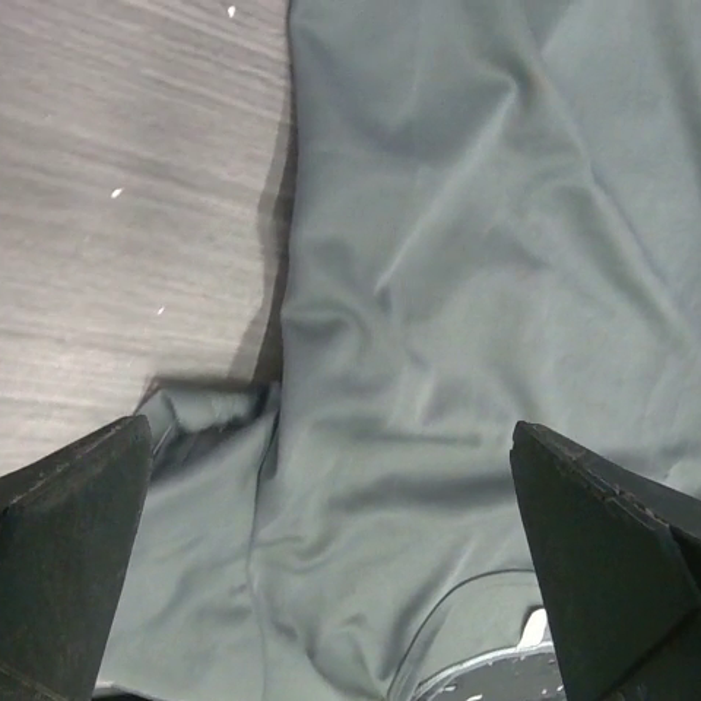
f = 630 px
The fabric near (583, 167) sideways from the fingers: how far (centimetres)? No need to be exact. right 12 centimetres
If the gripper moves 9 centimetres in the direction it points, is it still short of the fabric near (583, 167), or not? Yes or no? yes
